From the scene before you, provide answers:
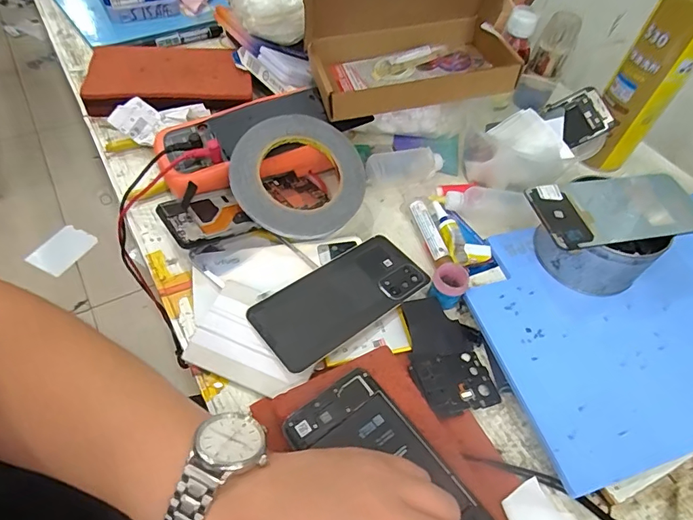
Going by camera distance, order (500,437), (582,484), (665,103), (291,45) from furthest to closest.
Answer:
(291,45)
(665,103)
(500,437)
(582,484)

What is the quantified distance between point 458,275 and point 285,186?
0.651ft

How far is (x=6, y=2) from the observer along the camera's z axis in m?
2.187

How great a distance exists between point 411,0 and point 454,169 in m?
0.188

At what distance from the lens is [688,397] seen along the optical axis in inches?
14.02

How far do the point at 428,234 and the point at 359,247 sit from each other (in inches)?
2.74

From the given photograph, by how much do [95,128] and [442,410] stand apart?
0.481m

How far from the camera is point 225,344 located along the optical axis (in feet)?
1.177

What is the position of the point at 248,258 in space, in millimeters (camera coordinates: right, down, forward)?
(-89, -1, 415)

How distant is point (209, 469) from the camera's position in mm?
233

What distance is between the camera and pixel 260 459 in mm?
244

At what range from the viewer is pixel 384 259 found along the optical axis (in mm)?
421

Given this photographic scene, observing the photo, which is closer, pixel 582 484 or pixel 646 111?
pixel 582 484

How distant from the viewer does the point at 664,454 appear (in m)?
0.329

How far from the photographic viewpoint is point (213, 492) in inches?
8.96

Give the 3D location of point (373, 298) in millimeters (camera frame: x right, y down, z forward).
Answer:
(23, 33, 388)

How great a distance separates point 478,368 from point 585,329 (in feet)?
0.321

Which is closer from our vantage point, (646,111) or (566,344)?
(566,344)

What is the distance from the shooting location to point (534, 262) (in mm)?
426

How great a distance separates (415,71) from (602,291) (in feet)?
0.963

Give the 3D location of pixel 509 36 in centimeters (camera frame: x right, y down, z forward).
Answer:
(19.8, -27.2, 55.2)

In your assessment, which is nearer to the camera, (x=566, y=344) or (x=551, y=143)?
(x=566, y=344)

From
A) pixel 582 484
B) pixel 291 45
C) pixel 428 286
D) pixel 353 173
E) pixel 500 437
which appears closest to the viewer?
pixel 582 484
